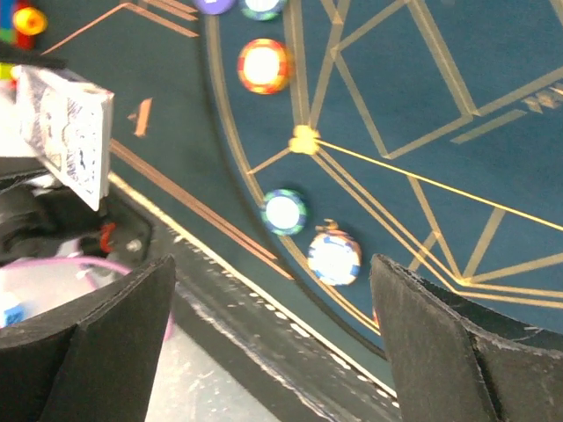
The camera's distance to the surface at (525,194) comes out to 0.238 m.
The camera sees the surface at (139,56) at a depth of 0.397 m.
The surface at (176,355) sits 0.466 m from the camera.
From the viewpoint of this photo, the surface at (344,239) is 0.293 m away.
Depth-wise, of the surface at (412,319) and the surface at (530,292), the nearer is the surface at (412,319).
The estimated depth of the surface at (412,134) from the camera is 0.267 m.
